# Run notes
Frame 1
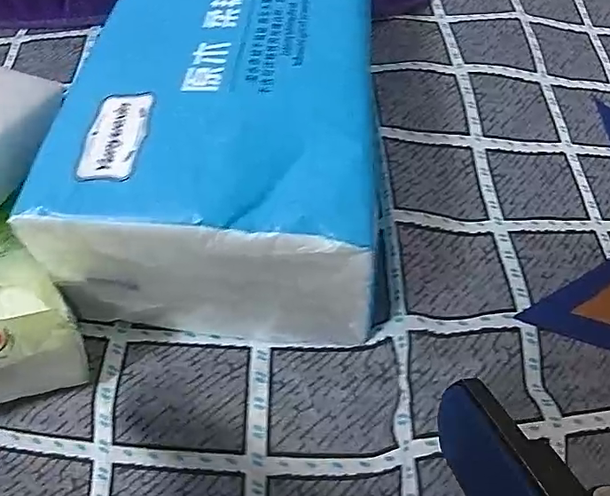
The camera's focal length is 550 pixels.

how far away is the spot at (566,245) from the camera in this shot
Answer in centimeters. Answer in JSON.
{"answer_cm": 17.7}
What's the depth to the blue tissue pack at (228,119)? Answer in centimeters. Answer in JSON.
{"answer_cm": 12.7}
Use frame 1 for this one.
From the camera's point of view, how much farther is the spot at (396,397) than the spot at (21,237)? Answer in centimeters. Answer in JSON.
{"answer_cm": 2.4}
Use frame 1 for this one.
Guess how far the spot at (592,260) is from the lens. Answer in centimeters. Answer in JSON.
{"answer_cm": 17.3}
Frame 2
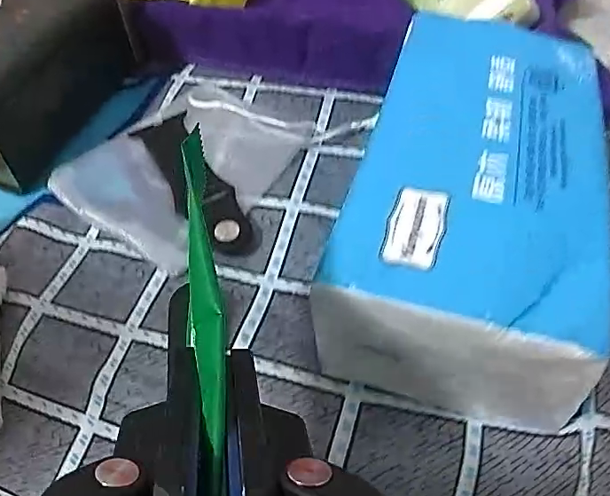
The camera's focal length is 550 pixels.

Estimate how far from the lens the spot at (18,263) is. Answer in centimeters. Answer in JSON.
{"answer_cm": 21.9}
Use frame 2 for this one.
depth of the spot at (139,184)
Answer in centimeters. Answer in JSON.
{"answer_cm": 24.5}
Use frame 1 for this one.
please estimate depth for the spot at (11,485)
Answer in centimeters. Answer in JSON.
{"answer_cm": 13.0}
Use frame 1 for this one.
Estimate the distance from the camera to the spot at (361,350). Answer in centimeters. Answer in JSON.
{"answer_cm": 15.7}
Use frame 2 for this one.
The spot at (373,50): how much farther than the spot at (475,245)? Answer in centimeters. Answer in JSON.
{"answer_cm": 11.3}
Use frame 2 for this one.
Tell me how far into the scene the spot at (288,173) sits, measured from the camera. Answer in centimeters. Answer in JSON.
{"answer_cm": 24.7}
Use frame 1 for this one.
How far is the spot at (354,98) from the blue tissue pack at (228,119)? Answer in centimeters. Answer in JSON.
{"answer_cm": 3.2}
